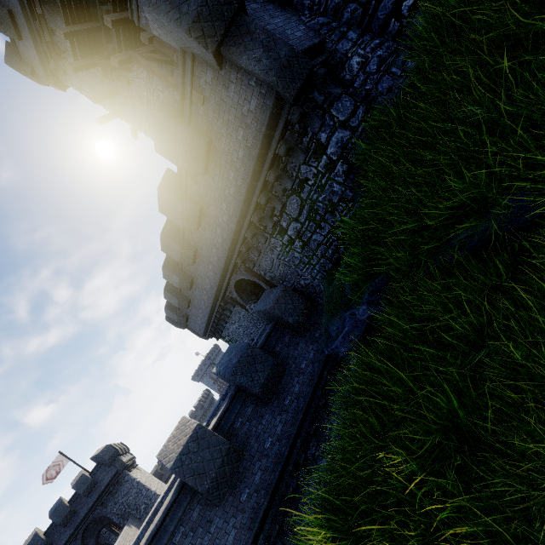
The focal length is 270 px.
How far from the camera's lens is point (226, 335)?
70.1 ft

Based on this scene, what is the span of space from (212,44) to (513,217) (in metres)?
6.76

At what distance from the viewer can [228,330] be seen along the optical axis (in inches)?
800

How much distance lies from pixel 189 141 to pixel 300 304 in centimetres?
725

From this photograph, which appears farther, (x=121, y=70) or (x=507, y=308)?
(x=121, y=70)

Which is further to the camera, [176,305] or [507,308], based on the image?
[176,305]

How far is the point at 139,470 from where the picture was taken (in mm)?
34906

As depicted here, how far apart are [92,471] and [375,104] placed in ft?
130

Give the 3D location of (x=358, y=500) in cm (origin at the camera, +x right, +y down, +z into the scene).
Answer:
(105, 276, 330)

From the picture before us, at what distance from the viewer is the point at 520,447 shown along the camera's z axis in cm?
251

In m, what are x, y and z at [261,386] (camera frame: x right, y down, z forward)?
(-0.40, 3.94, 9.44)

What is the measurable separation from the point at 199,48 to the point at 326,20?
383 cm

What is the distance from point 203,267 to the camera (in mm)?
14312

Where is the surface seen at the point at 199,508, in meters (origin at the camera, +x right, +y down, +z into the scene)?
(-2.08, 6.74, 7.77)

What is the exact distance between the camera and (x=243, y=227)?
35.4 ft

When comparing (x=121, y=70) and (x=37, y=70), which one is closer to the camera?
(x=121, y=70)

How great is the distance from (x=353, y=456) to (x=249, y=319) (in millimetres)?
13980

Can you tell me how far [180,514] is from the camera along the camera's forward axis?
24.7ft

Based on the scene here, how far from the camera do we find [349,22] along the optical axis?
24.7 ft

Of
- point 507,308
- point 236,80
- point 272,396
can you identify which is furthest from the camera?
point 272,396

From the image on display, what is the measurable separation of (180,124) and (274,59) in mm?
3481

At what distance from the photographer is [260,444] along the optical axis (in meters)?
9.01

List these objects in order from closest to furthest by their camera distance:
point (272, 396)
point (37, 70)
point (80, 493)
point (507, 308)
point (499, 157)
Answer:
point (499, 157) < point (507, 308) < point (272, 396) < point (37, 70) < point (80, 493)
